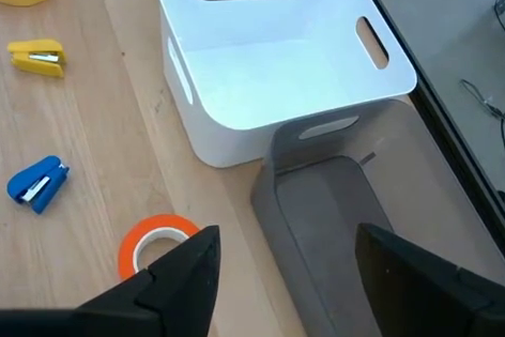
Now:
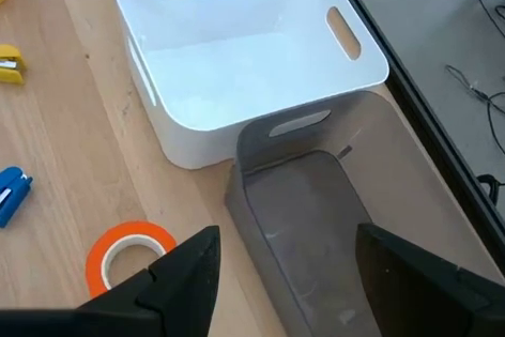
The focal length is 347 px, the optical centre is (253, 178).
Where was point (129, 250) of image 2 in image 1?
[158, 242]
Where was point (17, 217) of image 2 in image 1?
[54, 204]
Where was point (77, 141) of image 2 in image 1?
[111, 135]
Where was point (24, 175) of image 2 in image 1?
[61, 165]
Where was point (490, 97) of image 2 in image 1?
[504, 114]
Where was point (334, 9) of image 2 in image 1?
[363, 18]
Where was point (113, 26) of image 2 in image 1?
[149, 26]
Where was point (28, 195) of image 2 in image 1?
[64, 184]
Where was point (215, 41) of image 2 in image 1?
[245, 44]
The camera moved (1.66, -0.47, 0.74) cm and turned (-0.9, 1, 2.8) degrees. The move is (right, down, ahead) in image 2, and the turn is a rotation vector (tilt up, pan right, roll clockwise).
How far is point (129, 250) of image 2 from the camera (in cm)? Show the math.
Same point in image 1: (158, 242)
Lens distortion: small
Corrected for the turn = (158, 242) rotated by (0.9, -1, -2.8) degrees = (155, 241)
Shift in x = 155 - 129 = 26 px
Pixels from centre = 155 - 253 = -98 px
Depth = (focal length * move right - pixels from centre * move ahead) / shift = (347 * 1.66 - (-98) * 0.74) / 26 = (576.02 - (-72.52)) / 26 = 648.54 / 26 = 24.9 cm
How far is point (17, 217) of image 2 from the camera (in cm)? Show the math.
Same point in image 1: (54, 204)
Lens distortion: small
Corrected for the turn = (54, 204) rotated by (0.9, -1, -2.8) degrees = (48, 209)
Shift in x = 48 - 17 = 31 px
Pixels from centre = 48 - 253 = -205 px
Depth = (focal length * move right - pixels from centre * move ahead) / shift = (347 * 1.66 - (-205) * 0.74) / 31 = (576.02 - (-151.7)) / 31 = 727.72 / 31 = 23.5 cm
